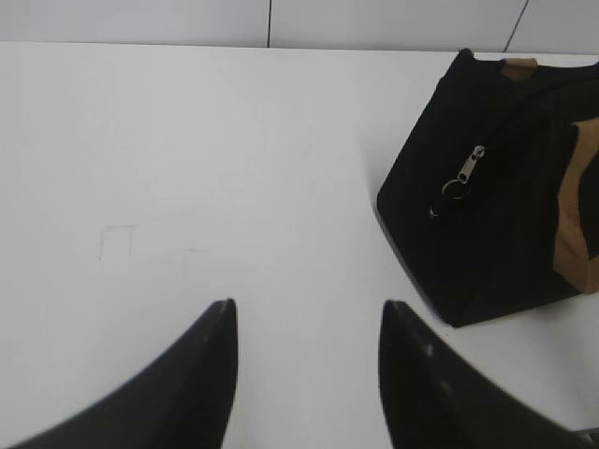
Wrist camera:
left or right for the bag at pixel 496,216
Answer: right
After going 400 mm forward, am I still short of the bag at pixel 496,216? Reply YES or NO.
Answer: NO.
